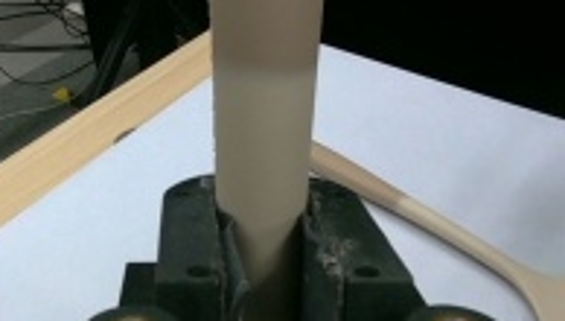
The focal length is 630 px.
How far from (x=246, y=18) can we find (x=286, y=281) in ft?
0.13

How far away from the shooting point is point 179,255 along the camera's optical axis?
0.271 feet

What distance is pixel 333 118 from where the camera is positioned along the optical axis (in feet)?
1.90

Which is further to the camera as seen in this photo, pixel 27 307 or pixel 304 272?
pixel 27 307

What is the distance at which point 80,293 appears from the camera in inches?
15.94

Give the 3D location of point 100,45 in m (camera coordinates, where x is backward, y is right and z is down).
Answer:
(-1.520, -0.449, -0.284)

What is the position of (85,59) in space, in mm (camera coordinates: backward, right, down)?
(-1672, -535, -274)

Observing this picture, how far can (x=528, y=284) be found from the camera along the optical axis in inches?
16.79

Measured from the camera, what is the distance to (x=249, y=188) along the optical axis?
9.1 centimetres

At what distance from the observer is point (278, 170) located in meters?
0.09

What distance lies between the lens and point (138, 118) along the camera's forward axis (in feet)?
1.92

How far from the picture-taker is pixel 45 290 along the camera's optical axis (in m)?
0.40

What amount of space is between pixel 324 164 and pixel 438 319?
42.5 cm

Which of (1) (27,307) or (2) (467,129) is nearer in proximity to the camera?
(1) (27,307)

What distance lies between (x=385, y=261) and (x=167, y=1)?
141.6 centimetres

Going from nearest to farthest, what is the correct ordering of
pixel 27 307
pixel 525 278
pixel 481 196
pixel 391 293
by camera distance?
pixel 391 293 < pixel 27 307 < pixel 525 278 < pixel 481 196

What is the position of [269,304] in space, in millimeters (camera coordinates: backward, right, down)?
(-99, -2, 23)

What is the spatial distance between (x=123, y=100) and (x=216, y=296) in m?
0.55

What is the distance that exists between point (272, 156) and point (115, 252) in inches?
14.60

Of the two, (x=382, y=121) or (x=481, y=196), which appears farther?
(x=382, y=121)

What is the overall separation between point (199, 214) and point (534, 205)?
459 mm

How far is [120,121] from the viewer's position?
1.902ft

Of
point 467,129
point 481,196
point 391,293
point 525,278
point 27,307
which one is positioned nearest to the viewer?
point 391,293
